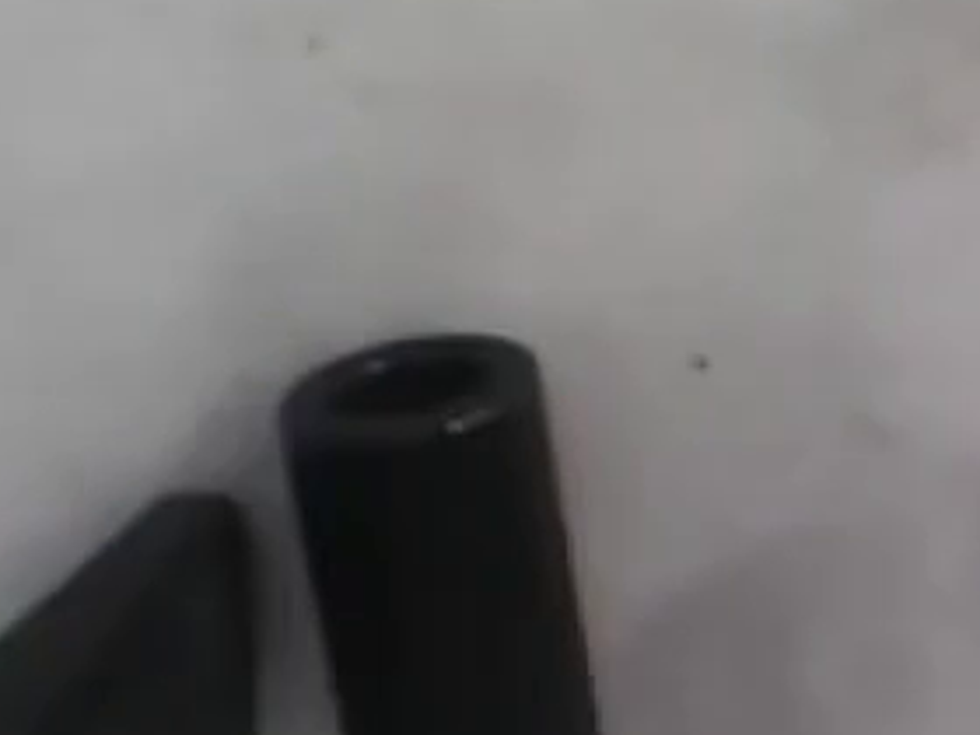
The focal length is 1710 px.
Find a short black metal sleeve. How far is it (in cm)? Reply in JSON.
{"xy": [421, 470], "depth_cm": 10.7}
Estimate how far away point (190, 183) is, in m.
0.116
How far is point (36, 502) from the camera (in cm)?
11.8
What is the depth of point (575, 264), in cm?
12.2
